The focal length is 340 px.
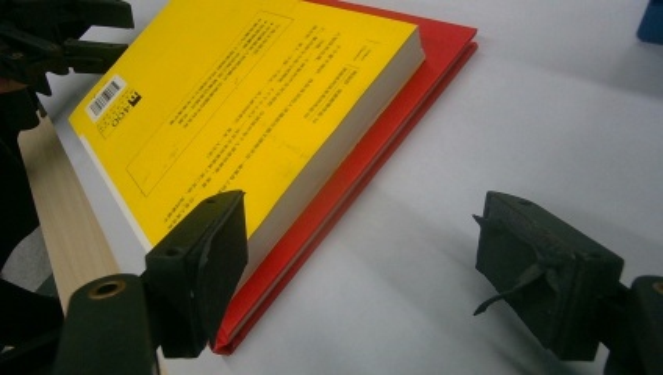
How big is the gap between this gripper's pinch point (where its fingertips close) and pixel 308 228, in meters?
0.04

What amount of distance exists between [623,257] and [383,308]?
0.08 meters

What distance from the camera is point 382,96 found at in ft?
0.47

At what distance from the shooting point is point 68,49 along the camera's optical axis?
0.822 feet

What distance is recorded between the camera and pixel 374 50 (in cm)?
14.1

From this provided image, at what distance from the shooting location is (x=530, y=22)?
0.15 m

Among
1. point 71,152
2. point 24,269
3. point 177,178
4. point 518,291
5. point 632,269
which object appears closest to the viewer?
point 518,291

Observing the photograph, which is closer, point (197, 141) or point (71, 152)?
point (197, 141)

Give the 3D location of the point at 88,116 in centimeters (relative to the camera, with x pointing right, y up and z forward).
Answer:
(-17.1, 5.0, 23.8)

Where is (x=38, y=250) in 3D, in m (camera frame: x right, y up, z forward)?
(-1.282, -0.276, 1.478)

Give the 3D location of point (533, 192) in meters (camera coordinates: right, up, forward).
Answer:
(0.072, -0.002, 0.119)

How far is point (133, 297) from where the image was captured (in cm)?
6.1

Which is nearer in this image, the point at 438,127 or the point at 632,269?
the point at 632,269

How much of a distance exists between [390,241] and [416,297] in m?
0.02

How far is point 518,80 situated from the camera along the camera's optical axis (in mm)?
140

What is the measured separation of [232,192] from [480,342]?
0.297 feet

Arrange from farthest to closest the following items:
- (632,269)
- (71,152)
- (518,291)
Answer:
(71,152) > (632,269) > (518,291)

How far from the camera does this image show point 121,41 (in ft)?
1.16

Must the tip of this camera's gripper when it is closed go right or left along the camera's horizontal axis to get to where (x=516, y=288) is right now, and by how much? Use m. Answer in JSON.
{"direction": "right", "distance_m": 0.032}

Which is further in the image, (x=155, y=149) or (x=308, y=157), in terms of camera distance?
(x=155, y=149)

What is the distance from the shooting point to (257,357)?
0.14 m

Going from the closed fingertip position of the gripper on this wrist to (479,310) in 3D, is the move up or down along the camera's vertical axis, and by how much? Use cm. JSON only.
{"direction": "down", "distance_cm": 3.3}

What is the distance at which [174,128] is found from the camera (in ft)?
0.60

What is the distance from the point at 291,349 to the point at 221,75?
141 mm

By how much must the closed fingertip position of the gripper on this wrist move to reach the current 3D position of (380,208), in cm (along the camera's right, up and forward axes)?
(1.2, -0.2, 3.0)

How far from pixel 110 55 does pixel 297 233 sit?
23.0 cm

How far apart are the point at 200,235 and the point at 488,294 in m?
0.09
